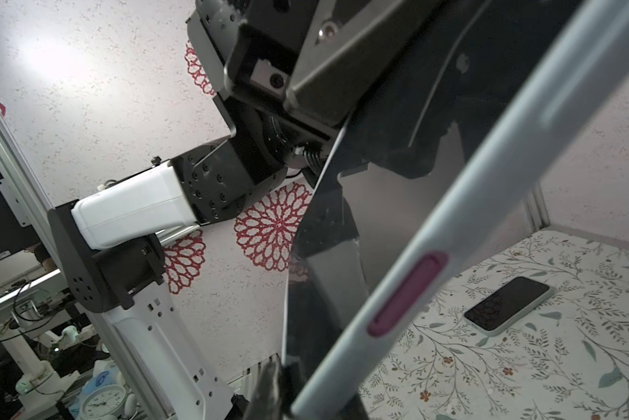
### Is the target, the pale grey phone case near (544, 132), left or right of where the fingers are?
Right.

